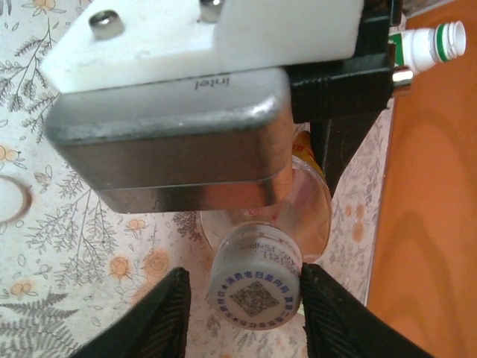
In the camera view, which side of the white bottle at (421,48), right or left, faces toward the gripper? left
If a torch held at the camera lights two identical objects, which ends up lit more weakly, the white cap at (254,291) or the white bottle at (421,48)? the white bottle
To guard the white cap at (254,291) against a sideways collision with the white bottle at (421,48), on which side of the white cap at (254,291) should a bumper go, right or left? right
